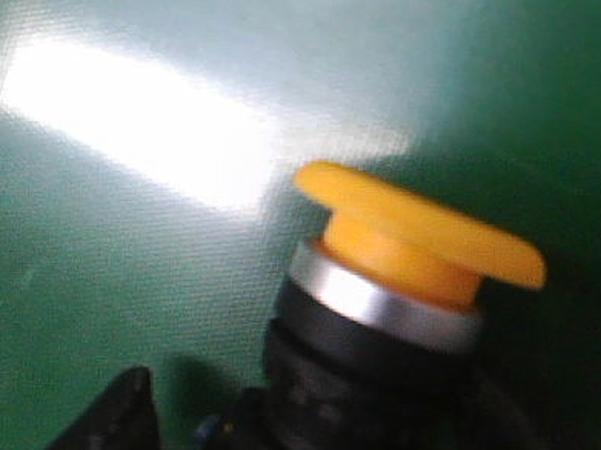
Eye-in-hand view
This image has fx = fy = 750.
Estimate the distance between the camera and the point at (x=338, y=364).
~101 millimeters.
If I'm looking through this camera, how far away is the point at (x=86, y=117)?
~135 millimeters.
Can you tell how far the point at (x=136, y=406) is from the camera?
~101 millimeters.
